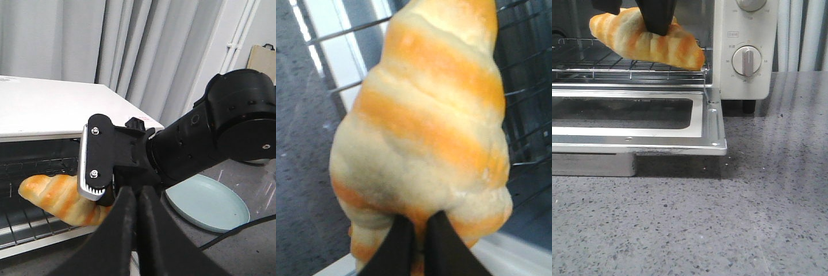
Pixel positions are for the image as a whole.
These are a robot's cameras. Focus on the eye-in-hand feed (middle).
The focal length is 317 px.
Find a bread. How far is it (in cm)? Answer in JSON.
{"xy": [428, 116], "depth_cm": 10.4}
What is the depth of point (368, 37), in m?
0.20
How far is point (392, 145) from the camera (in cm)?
10.5
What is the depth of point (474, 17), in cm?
11.4
